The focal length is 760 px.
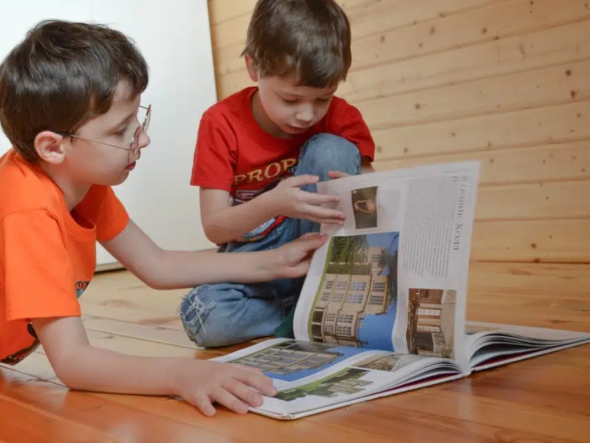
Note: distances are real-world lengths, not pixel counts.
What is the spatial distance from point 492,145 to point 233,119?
40.4 inches

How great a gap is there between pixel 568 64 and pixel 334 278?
3.76 ft

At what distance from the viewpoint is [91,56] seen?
106cm

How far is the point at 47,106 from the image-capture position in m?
1.06

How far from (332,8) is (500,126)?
38.4 inches

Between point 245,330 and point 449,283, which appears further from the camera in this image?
point 245,330

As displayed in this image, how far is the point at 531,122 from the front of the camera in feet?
6.92

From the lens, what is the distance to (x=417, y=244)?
3.53 ft

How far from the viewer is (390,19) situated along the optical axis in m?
2.40

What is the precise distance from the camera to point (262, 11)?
1373mm

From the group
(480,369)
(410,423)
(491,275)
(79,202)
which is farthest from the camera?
(491,275)

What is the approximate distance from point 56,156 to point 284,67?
41 centimetres

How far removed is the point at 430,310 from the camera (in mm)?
1034

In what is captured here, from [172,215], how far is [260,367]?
1938 millimetres

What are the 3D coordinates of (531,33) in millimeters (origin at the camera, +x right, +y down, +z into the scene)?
(632, -502, 2082)

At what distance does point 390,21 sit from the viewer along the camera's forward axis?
2.40m

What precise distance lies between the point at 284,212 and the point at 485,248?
117 cm

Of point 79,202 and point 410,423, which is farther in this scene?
point 79,202

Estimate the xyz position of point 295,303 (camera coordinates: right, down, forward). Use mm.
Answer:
(0, 151, 1410)

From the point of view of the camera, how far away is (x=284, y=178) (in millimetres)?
1451

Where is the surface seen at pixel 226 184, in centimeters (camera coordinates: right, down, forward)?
(-12, -7, 137)

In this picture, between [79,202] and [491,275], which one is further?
[491,275]

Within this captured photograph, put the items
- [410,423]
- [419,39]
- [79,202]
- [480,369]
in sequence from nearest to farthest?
[410,423] → [480,369] → [79,202] → [419,39]
